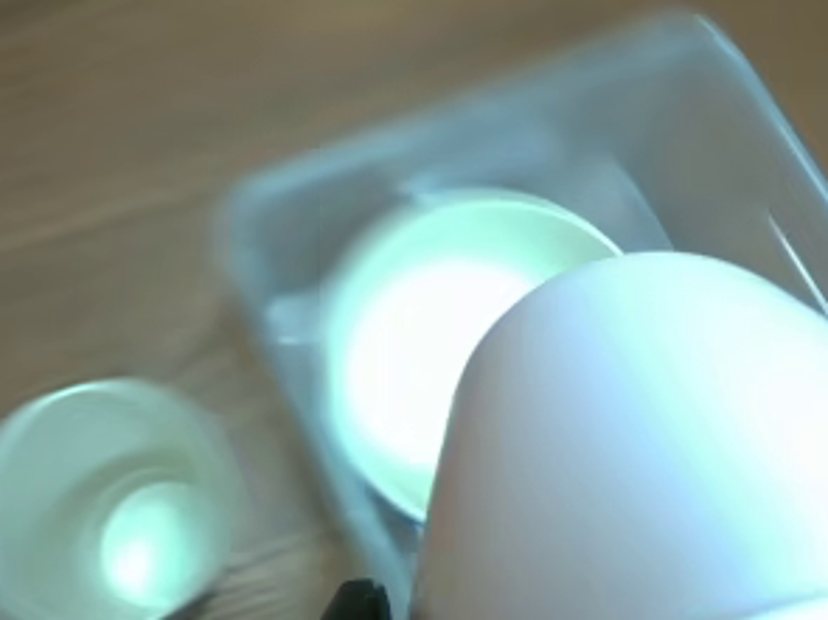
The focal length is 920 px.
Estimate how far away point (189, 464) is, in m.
0.50
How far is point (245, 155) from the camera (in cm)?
56.7
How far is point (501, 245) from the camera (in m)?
0.48
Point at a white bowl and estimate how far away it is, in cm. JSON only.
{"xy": [461, 251], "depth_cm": 47.3}
